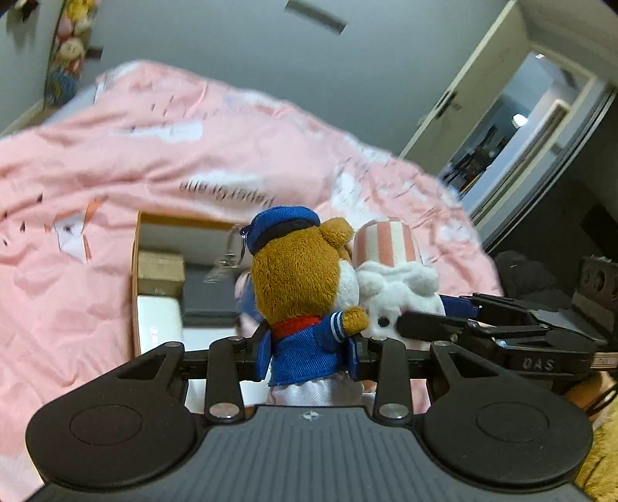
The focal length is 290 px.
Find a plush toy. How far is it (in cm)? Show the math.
Position in the image: (305, 286)
Opposite edges: (261, 313), (357, 300)
Size in pixels = √((357 - 261)² + (313 - 300)²) = 97 px
True size ≈ 4.8 cm
Distance from the camera = focal length · true size / size in pixels = 290 · 4.8 / 97 = 14.4 cm
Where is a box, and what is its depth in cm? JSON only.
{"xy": [159, 270], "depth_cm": 29.8}
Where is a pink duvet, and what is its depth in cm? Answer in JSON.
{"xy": [166, 138], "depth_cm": 47.6}
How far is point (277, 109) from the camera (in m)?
0.880
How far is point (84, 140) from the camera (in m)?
0.354
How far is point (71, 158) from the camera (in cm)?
31.6
